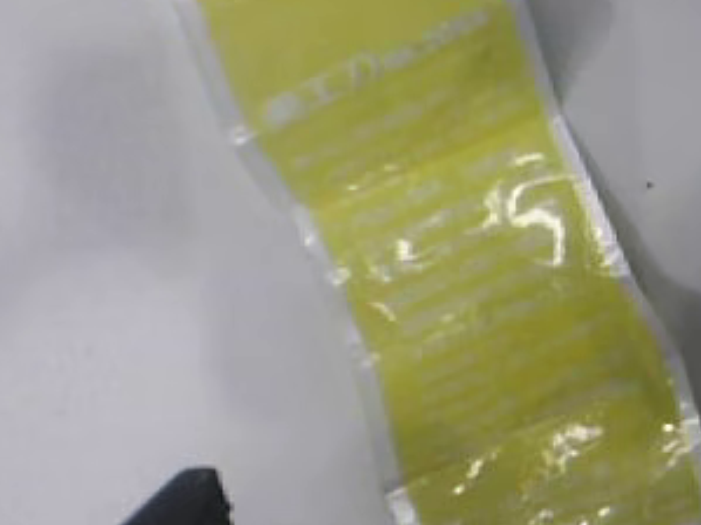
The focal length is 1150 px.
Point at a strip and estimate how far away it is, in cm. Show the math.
Position in the image: (453, 258)
Opposite edges: (287, 203), (545, 80)
Size in pixels = √((545 − 287)² + (203 − 80)²) = 286 px
Actual size ≈ 3.7 cm
Distance from the camera = focal length × actual size ÷ size in pixels = 1150 × 3.7 ÷ 286 = 14.9 cm
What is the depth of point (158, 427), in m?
0.15
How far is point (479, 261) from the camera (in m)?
0.15
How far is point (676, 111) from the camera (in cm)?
15.2
